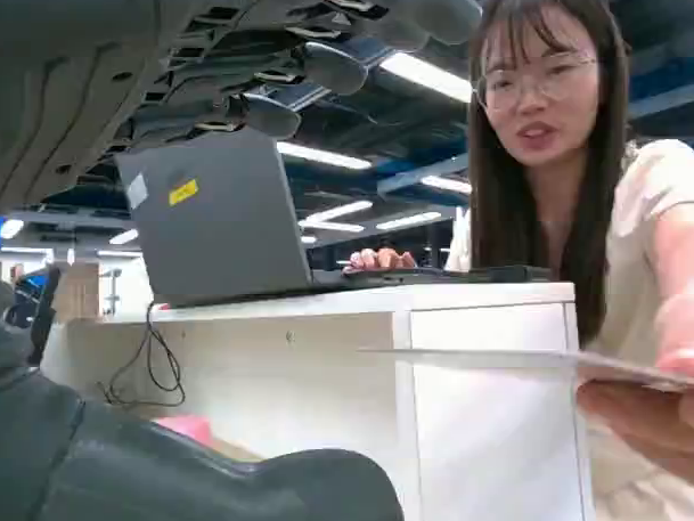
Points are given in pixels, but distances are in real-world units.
point 467,320 to point 541,308 straight line = 74 mm
camera proximity point 501,174 vs point 478,414 = point 478,414
estimated depth of point 495,193 = 632 mm
point 611,147 observed depth = 581 mm
camera-to-point 541,308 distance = 353 mm
